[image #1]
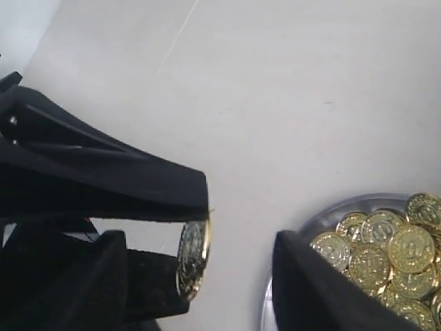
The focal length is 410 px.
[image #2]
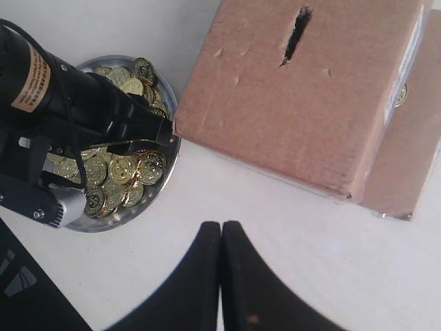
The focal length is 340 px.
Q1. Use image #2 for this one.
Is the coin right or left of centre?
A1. Left.

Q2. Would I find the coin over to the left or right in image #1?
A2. Right.

